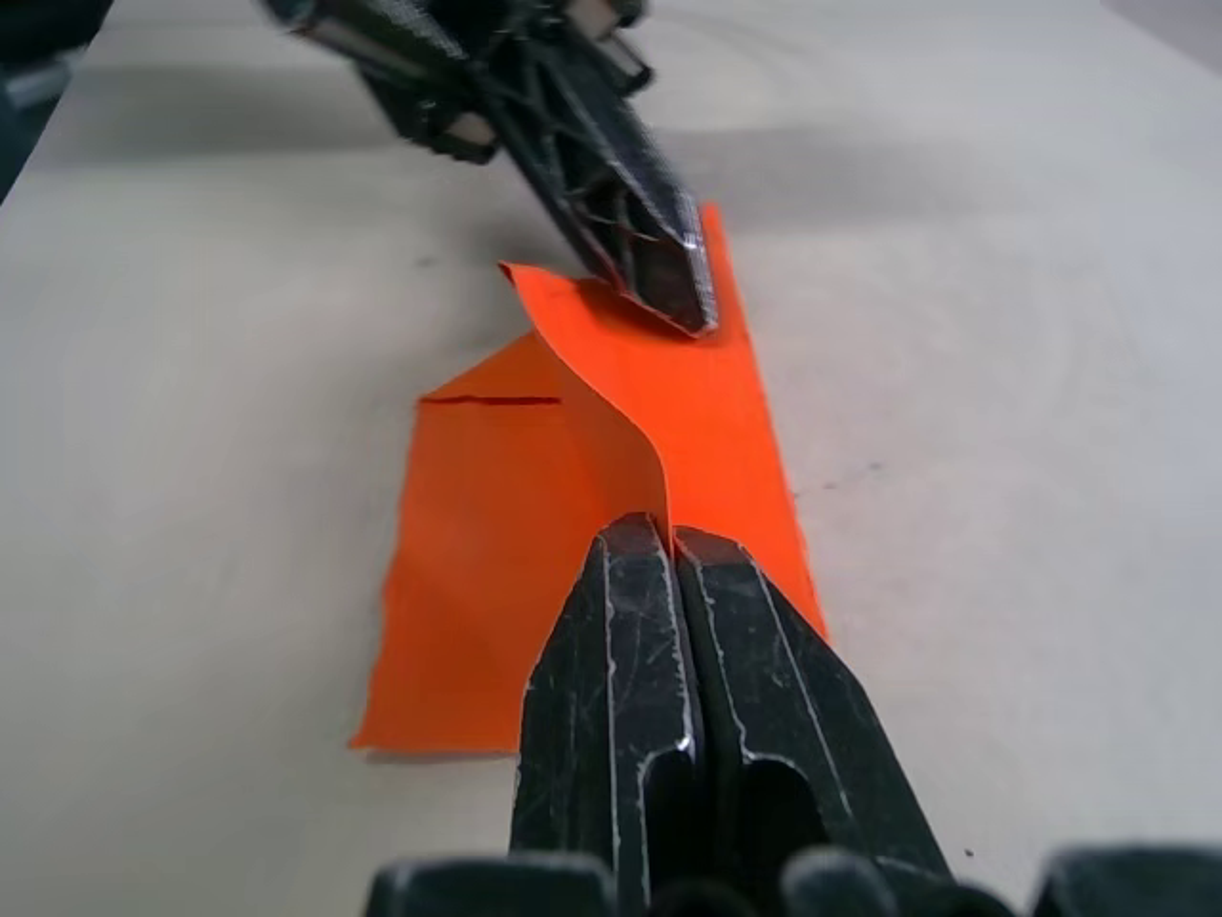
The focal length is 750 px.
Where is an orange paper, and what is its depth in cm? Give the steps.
Pixel: (537, 467)
Opposite edges: (399, 535), (774, 437)
Size in the image = √((774 − 399)² + (535 − 437)²) = 388 px
Real size ≈ 7.5 cm
Distance from the camera = focal length × real size / size in the image = 750 × 7.5 / 388 = 14.5 cm
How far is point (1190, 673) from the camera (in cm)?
12.1
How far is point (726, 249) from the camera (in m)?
0.19
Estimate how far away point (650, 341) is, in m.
0.17
